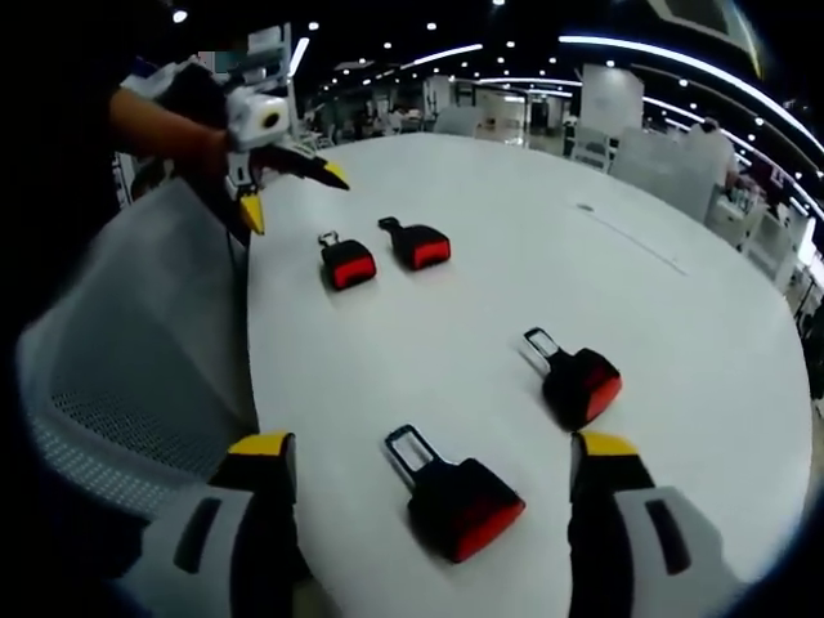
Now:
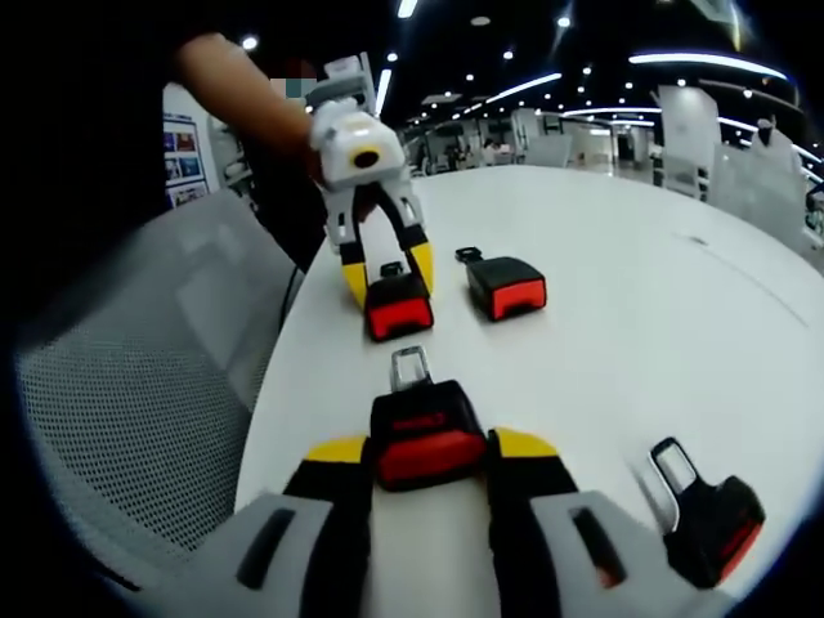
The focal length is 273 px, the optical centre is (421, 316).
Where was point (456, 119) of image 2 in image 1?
[366, 84]
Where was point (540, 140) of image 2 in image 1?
[450, 107]
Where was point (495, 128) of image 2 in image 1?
[404, 93]
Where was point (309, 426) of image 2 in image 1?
[302, 355]
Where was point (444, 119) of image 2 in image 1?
[355, 84]
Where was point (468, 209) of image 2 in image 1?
[381, 181]
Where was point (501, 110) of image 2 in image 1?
[414, 76]
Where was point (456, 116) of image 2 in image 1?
[367, 82]
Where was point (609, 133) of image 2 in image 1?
[524, 100]
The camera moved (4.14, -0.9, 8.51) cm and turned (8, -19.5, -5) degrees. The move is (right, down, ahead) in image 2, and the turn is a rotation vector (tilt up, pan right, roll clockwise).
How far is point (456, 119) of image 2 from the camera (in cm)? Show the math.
Match in image 1: (366, 84)
Lens distortion: too large to triangulate
Depth by eye: about 482.1 cm
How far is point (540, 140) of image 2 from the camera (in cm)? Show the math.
Match in image 1: (450, 107)
Lens distortion: too large to triangulate
Depth by eye: about 137.0 cm
